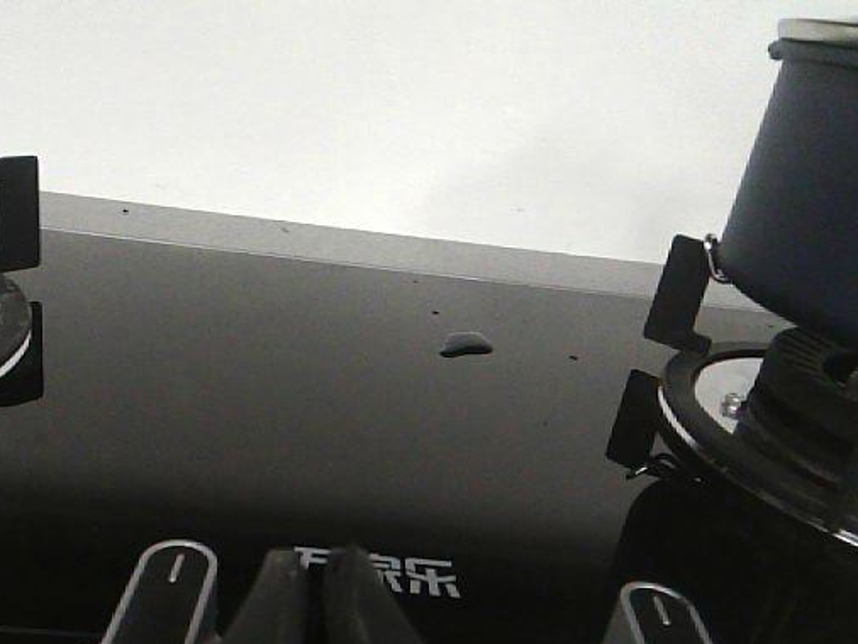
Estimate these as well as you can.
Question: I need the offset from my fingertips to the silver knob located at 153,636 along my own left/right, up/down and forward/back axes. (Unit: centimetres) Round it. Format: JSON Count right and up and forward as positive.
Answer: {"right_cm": -3, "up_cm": -2, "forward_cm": 3}

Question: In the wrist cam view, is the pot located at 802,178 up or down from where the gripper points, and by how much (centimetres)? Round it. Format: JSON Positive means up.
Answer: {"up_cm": 3}

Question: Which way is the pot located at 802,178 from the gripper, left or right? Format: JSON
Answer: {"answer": "right"}

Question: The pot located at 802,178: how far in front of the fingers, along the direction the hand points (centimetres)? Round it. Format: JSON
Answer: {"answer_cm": 18}

